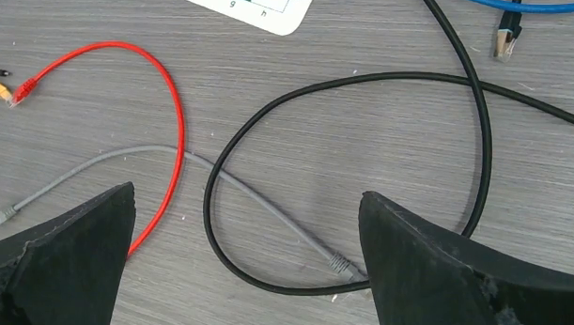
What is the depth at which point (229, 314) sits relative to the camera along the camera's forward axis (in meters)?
0.370

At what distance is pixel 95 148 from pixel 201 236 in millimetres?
162

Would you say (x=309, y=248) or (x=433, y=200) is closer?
(x=433, y=200)

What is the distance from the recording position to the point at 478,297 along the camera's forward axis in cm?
7.4

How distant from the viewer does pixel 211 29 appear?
408 mm

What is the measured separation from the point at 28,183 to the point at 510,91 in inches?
19.62

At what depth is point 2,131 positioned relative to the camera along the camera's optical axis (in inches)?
18.65

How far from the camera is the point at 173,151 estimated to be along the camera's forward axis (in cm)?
40.0

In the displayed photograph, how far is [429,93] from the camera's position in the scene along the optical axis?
1.132 feet

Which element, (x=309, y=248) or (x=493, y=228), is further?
(x=309, y=248)

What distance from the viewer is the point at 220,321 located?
0.371m

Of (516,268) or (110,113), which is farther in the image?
(110,113)

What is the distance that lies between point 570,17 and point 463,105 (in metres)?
0.099

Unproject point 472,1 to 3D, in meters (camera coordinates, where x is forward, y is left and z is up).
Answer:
(0.326, -0.144, 0.126)

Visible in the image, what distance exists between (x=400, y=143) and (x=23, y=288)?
311 millimetres

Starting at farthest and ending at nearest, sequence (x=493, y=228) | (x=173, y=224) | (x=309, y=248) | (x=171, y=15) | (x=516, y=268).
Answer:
(x=171, y=15) > (x=173, y=224) > (x=309, y=248) > (x=493, y=228) > (x=516, y=268)

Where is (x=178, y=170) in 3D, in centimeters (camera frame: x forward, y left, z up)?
(39.1, 10.7, -0.8)

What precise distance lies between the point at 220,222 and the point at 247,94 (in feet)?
0.409

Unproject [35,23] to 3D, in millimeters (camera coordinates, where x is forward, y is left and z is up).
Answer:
(478, 318, 176)

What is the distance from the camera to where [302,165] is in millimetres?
367

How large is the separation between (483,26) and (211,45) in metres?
0.244

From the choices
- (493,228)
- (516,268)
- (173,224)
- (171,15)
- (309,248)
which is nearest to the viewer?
(516,268)

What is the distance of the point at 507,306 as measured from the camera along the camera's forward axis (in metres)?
0.066
